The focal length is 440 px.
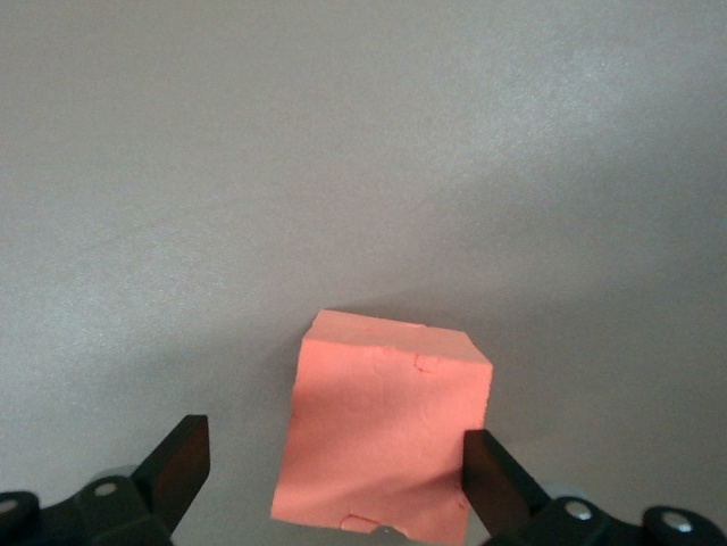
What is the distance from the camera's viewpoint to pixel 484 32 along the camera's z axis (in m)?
0.178

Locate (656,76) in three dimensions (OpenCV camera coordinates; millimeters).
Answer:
(117, -81, 177)

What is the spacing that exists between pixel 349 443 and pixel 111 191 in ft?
0.485

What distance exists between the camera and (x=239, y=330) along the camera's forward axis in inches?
7.55

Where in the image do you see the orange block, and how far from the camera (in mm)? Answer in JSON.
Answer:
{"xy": [385, 432], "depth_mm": 135}

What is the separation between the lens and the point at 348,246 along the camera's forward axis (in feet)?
0.613

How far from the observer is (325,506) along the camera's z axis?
13.6cm

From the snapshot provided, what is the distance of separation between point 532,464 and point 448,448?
0.078 metres

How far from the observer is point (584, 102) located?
179 mm

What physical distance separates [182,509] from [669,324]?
19.5 cm

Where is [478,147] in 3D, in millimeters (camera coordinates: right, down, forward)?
(46, -54, 182)

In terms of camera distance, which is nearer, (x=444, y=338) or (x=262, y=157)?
(x=444, y=338)

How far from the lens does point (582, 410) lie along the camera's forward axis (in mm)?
187

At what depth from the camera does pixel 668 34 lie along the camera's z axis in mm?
175

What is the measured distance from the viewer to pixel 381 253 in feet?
0.612

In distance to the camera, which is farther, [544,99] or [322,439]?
[544,99]

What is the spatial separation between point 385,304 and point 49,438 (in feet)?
0.544
